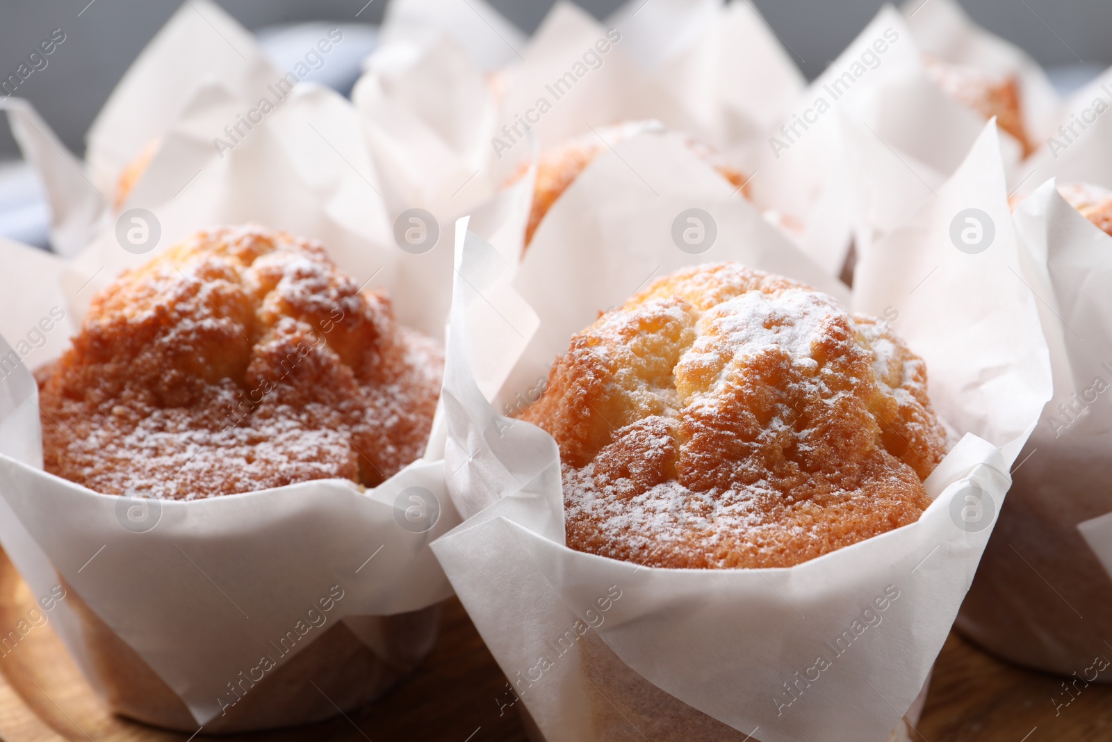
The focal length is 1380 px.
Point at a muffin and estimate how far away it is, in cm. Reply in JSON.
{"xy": [242, 422], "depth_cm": 20.5}
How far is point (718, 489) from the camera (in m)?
0.182
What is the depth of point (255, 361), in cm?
20.8
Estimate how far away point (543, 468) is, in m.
0.175
